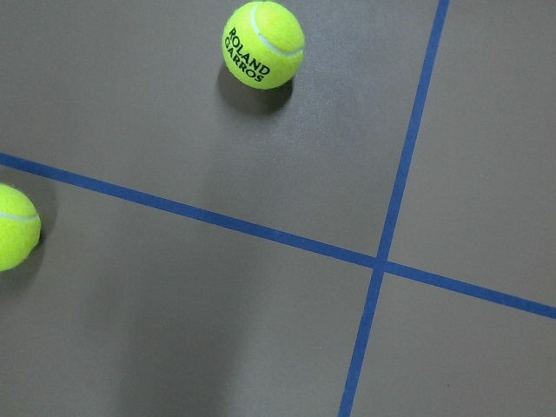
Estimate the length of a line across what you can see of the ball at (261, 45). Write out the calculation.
Physical size ≈ 6.6 cm
Edges: (222, 45), (304, 45)
Apparent size = 304 − 222 = 82 px
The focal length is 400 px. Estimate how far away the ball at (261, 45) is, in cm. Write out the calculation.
Distance from the camera = focal length × physical size / apparent size = 400 × 6.6 / 82 = 32.2 cm
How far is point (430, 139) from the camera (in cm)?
37.1
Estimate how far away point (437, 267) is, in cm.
35.8
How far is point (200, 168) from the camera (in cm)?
35.5
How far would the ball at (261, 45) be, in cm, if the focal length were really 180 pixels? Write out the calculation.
Distance from the camera = focal length × physical size / apparent size = 180 × 6.6 / 82 = 14.5 cm
